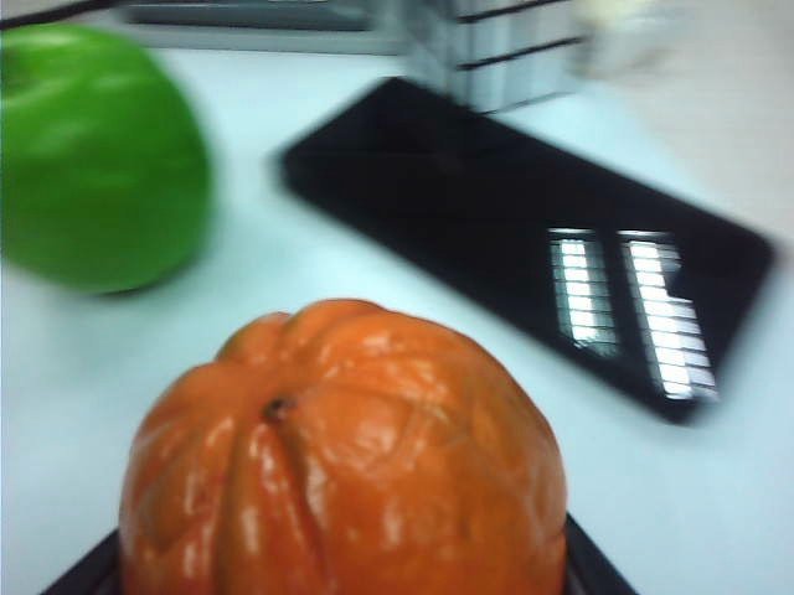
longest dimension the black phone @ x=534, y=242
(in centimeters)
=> About 16.5 centimeters.
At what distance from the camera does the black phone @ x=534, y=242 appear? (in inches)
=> About 7.3 inches.
